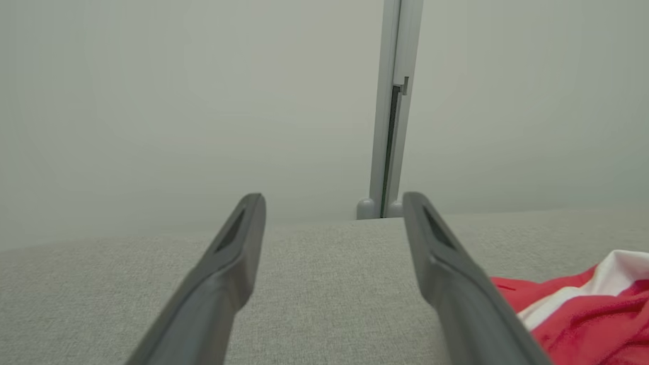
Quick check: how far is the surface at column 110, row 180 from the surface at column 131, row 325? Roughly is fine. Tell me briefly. I'd say 50 cm.
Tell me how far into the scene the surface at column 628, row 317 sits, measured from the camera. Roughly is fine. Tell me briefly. Around 21 cm.
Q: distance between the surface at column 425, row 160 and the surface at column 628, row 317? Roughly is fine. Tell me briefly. Roughly 54 cm in a straight line.
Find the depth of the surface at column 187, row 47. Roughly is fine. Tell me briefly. I'd say 60 cm.
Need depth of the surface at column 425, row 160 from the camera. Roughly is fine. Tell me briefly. It's about 73 cm away.
